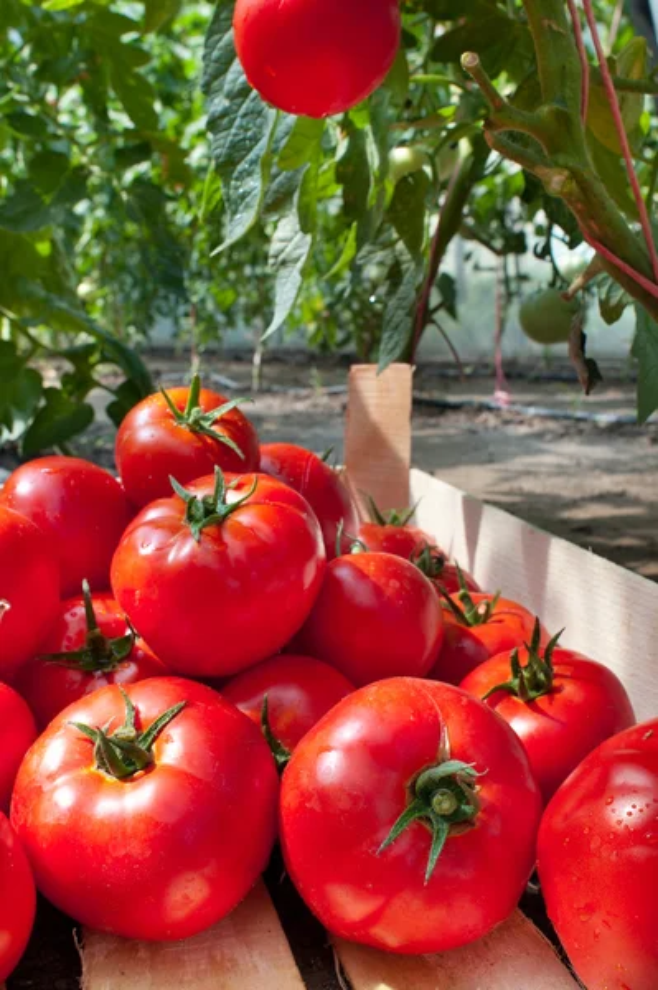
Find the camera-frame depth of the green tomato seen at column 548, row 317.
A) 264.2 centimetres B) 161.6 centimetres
B
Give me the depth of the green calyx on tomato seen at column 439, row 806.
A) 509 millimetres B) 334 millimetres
A
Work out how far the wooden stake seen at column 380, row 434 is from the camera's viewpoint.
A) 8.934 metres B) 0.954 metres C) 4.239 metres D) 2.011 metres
B
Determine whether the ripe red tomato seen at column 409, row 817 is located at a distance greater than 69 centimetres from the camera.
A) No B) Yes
A
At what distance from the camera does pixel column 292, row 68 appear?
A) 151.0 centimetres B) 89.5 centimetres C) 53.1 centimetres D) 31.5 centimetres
C
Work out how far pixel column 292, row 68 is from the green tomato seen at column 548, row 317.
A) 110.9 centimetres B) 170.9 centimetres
A
